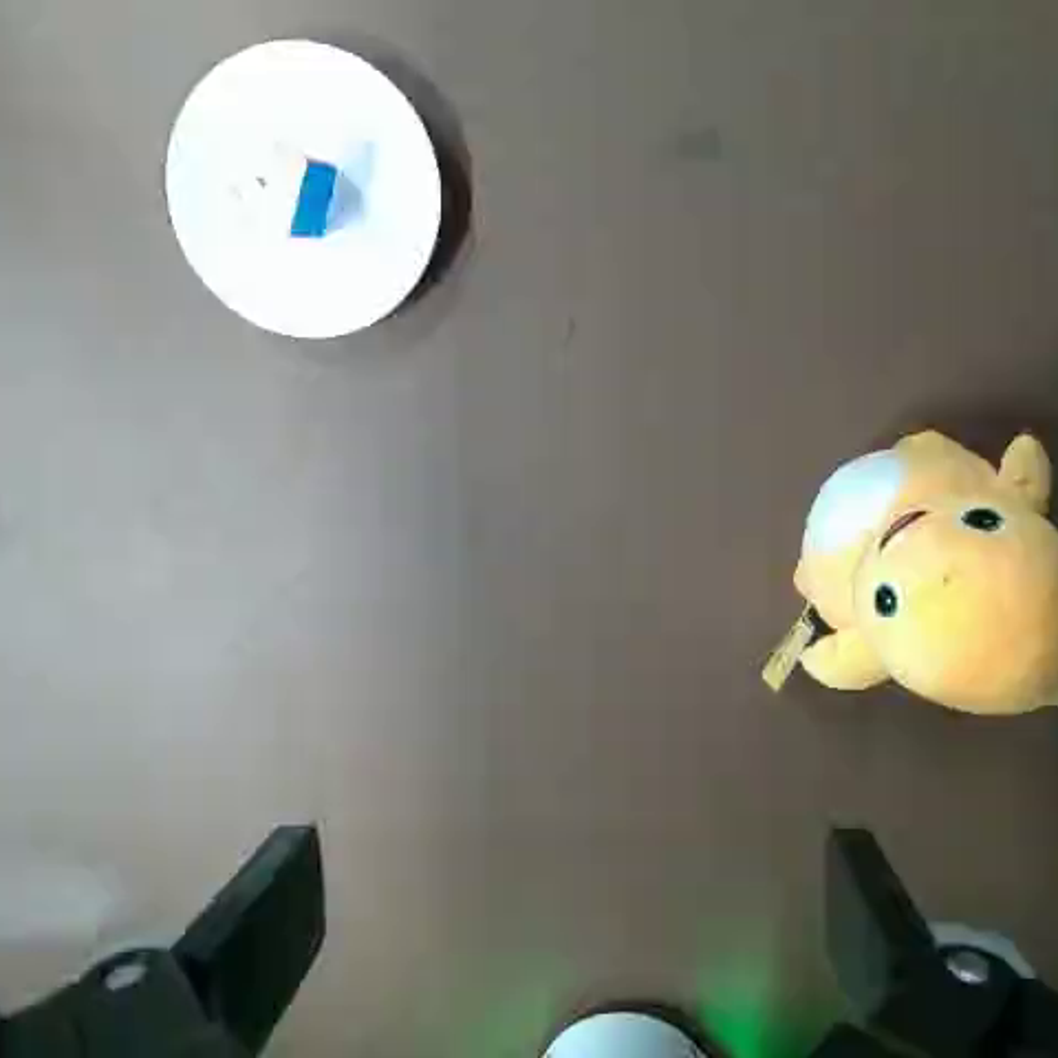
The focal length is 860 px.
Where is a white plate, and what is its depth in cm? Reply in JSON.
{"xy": [254, 265], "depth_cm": 57.9}
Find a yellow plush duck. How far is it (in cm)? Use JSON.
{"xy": [940, 578], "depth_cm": 40.3}
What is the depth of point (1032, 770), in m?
0.649
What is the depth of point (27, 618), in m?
0.661
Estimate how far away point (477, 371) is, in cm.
59.9
